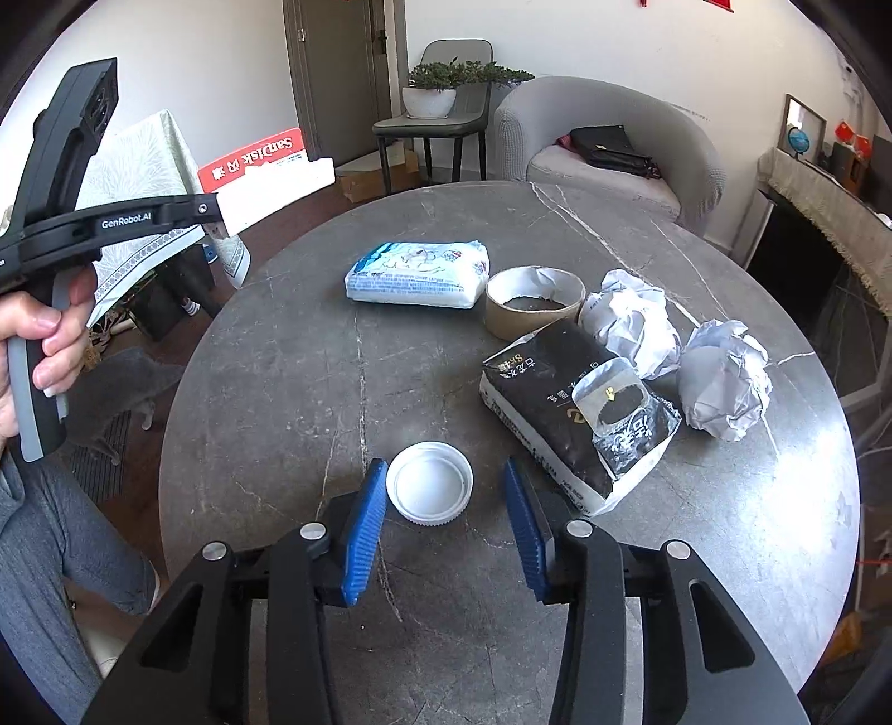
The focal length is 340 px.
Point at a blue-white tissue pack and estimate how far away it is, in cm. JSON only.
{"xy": [401, 272], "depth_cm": 17.1}
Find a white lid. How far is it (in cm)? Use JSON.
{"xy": [428, 479], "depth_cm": 12.3}
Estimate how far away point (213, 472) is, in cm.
12.8
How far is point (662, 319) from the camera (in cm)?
13.7
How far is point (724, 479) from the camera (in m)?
0.12
